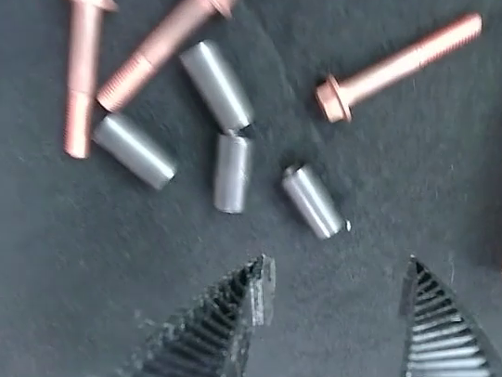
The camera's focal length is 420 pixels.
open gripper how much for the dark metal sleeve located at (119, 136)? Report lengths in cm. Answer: About 1.8 cm across.
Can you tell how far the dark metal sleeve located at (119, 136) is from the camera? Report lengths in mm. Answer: That's 196 mm.
